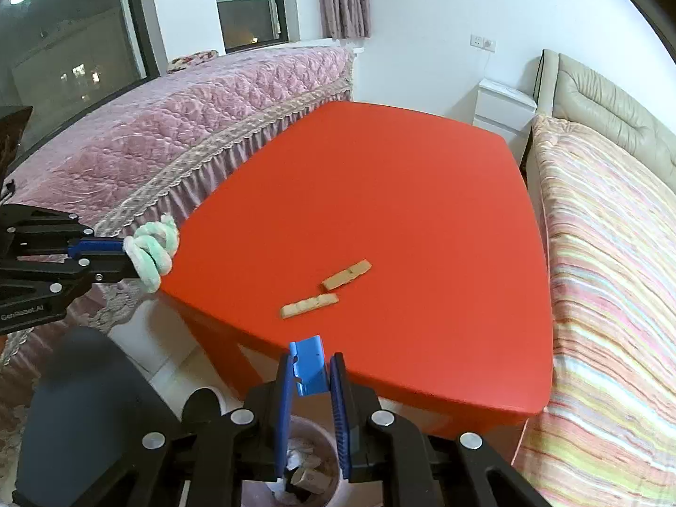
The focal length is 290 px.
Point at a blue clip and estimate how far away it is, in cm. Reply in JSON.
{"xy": [307, 352], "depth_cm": 12.2}
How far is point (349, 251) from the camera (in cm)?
34.0
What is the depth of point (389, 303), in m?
0.292
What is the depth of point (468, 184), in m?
0.417
